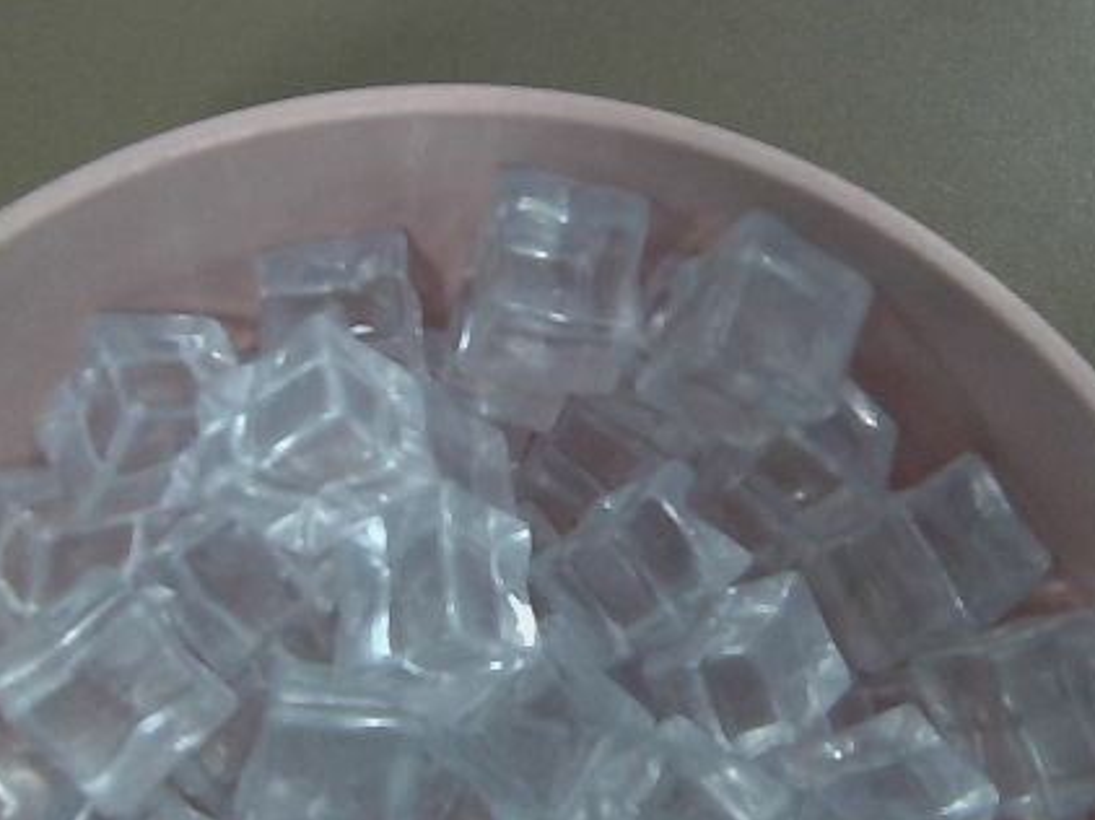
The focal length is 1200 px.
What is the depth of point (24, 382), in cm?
16.8
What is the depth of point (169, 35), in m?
0.253
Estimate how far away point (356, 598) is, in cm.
17.2
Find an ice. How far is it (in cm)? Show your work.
Position in the image: (1034, 699)
Endpoints: (1002, 626), (1069, 817)
Size in the image = √((1069 − 1002)² + (817 − 626)²) = 202 px
Real size ≈ 2.6 cm
Depth = focal length × real size ÷ size in the image = 1200 × 2.6 ÷ 202 = 15.4 cm
